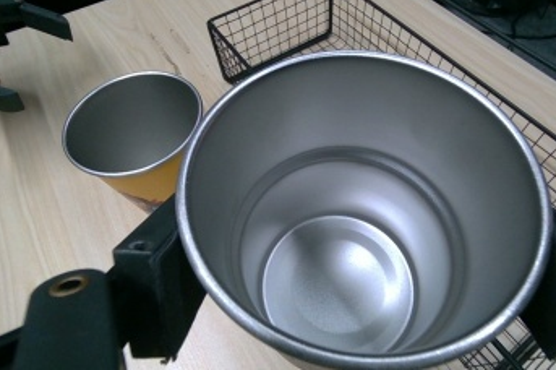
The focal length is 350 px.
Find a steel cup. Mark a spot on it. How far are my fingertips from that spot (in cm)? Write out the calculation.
Where the fingertips would meet: pixel (342, 195), depth ≈ 11.2 cm
Steel cup: pixel (360, 216), depth ≈ 12.5 cm
Forward = object depth − fingertip depth = 12.5 − 11.2 = 1.3 cm
Right of the fingertips ≈ 0.8 cm
Down from the fingertips ≈ 0.8 cm
Distance = √(forward² + right² + down²) = √(1.3² + 0.8² + 0.8²) = 1.7 cm
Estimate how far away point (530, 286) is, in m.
0.06
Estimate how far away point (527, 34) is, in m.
1.45
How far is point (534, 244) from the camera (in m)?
0.07
